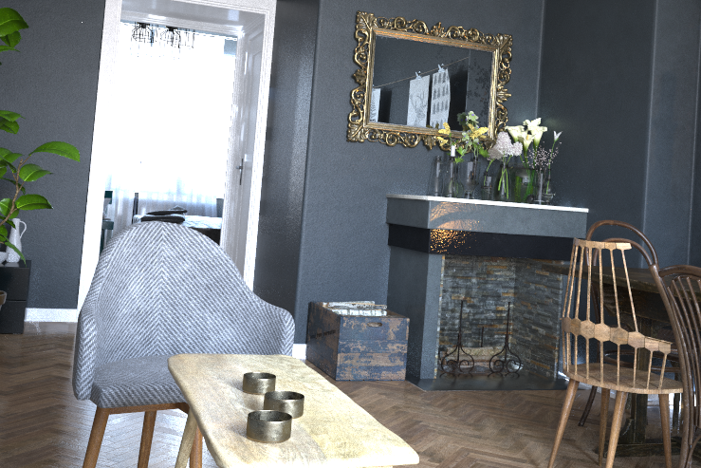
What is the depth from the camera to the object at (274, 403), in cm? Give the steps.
Edges: (270, 373), (270, 442)
Real span across the line of sight ≈ 12.2 cm
Span in pixels = 442 − 373 = 69 px
Focal length ≈ 840 px
Depth = focal length × real span ÷ span in pixels = 840 × 12.2 ÷ 69 = 148.5 cm
